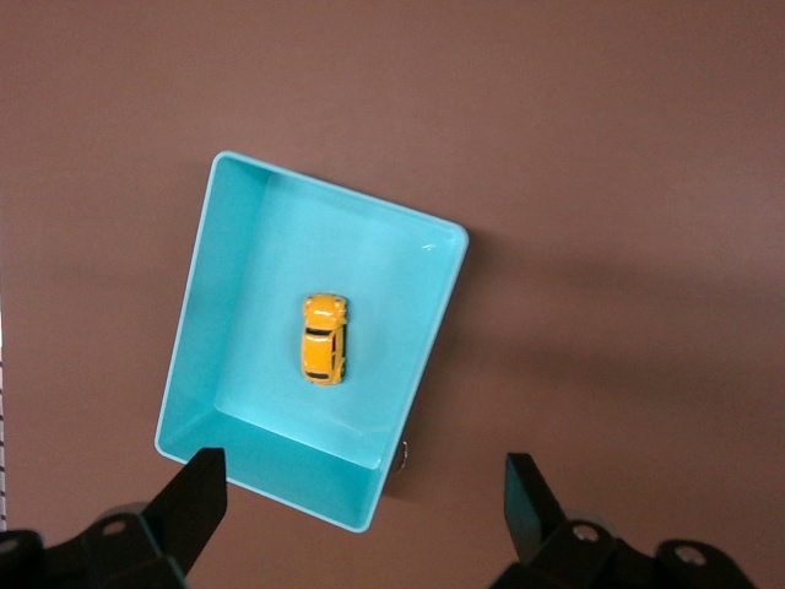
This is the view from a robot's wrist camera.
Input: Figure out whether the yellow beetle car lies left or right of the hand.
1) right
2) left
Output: 2
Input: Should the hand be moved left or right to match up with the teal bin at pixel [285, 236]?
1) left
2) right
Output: 1
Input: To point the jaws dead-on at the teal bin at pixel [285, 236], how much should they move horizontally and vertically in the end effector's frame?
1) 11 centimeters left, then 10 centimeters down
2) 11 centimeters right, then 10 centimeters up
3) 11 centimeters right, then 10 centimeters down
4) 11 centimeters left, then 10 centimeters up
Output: 4
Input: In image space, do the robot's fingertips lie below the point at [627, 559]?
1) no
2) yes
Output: 1
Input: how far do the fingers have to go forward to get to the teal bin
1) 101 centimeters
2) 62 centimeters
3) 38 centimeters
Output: 3
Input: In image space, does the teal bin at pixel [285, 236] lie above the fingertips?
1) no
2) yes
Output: 2
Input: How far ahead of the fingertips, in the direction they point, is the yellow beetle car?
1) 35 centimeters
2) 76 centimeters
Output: 1
